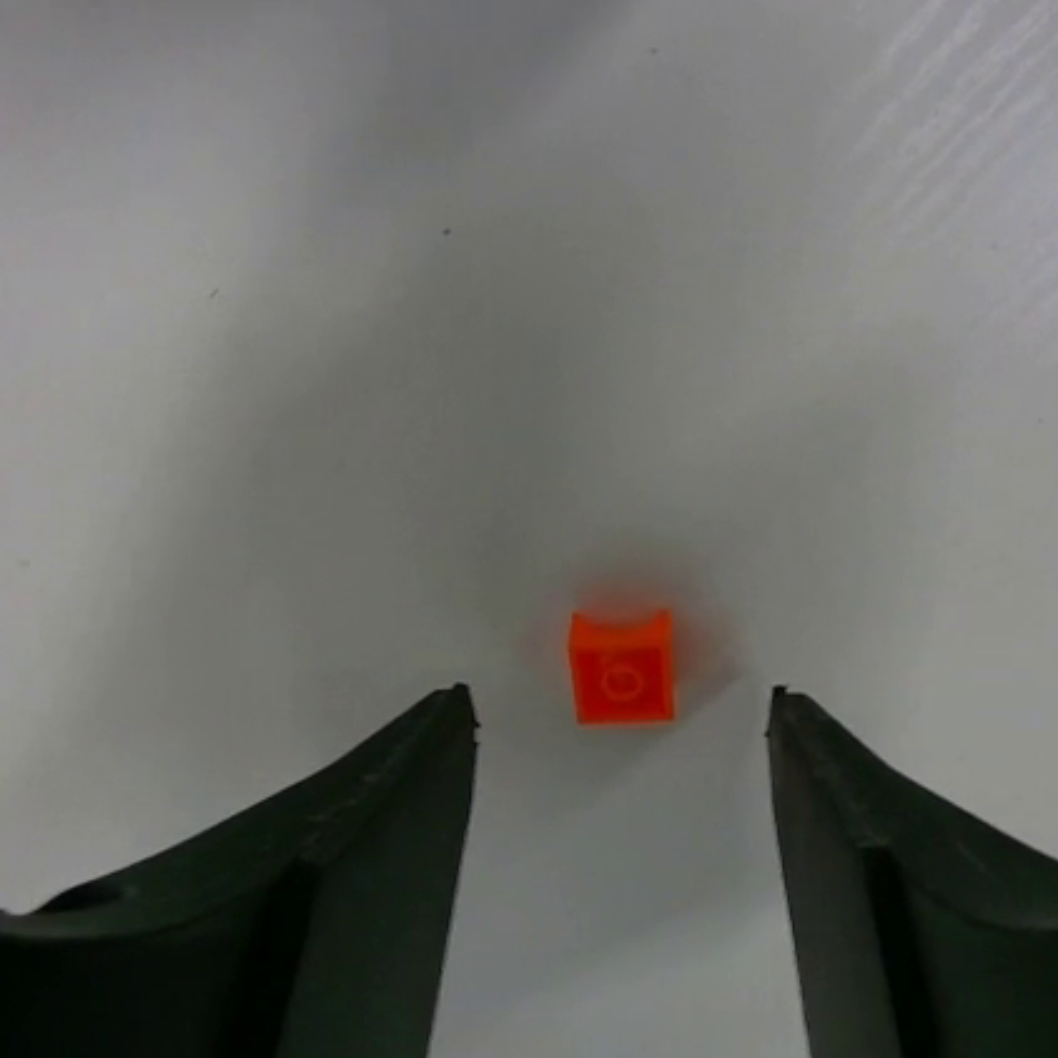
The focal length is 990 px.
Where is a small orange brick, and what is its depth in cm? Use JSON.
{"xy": [620, 663], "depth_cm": 15.5}
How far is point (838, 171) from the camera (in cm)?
12.4
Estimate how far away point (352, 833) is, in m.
0.092
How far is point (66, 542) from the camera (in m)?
0.152
